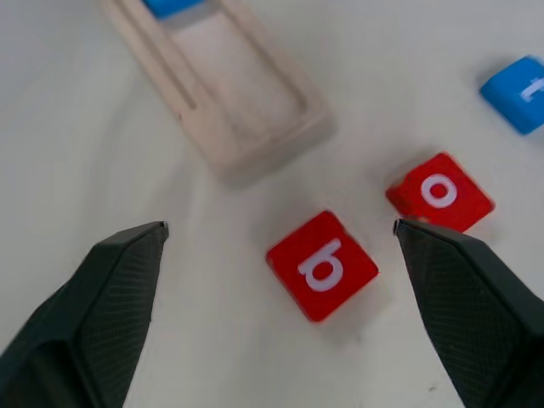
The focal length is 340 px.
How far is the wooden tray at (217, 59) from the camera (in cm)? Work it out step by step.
True size ≈ 6.5 cm
Edge pixels: (163, 96), (264, 29)
Size in the image = √((264 − 163)² + (96 − 29)²) = 121 px
Distance = focal length × true size / size in the image = 340 × 6.5 / 121 = 18.3 cm
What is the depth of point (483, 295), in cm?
6.5
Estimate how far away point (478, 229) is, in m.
0.15
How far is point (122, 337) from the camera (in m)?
0.07
